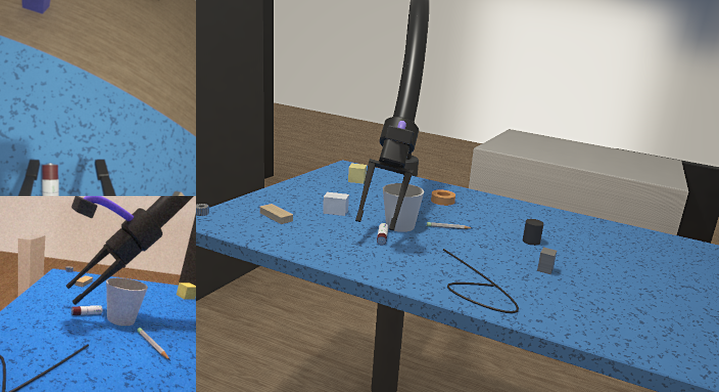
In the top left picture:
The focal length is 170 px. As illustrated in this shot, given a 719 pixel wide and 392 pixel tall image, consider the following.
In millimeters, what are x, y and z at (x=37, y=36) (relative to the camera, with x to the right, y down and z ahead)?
(-452, -501, 1198)

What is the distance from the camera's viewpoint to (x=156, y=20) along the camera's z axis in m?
1.916

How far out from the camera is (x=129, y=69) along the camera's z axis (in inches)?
54.38

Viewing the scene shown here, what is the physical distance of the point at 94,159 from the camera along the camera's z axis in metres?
0.198

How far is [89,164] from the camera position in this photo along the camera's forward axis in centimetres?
19.3

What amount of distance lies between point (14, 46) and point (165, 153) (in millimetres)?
285

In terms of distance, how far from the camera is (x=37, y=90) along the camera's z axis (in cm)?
20.4

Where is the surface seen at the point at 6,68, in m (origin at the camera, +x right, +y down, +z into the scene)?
(-0.123, -0.044, 0.200)

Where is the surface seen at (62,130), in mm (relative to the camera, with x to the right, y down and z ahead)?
(-43, 40, 197)

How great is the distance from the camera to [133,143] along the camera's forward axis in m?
0.226

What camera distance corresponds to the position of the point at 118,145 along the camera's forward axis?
0.217 metres

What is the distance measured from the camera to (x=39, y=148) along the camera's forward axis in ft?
0.585

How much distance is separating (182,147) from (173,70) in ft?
5.105

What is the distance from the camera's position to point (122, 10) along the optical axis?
5.629 ft
